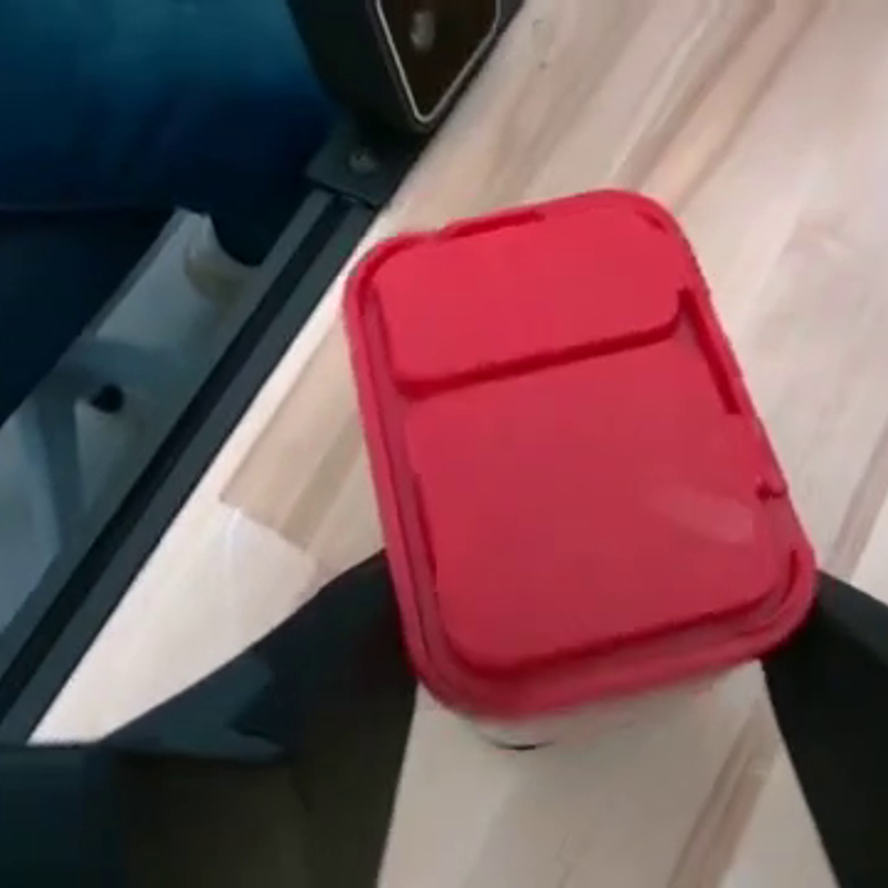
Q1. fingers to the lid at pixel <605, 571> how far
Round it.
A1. 1 inch

